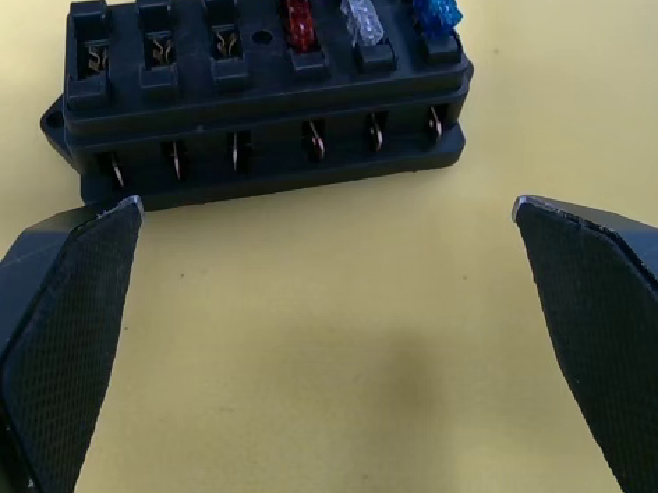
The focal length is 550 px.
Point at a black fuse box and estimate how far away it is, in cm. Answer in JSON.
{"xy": [190, 105], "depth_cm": 11.9}
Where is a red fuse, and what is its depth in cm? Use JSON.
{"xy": [301, 34], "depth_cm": 12.4}
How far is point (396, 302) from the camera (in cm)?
12.4
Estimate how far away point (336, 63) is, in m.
0.124
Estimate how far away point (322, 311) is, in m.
0.124
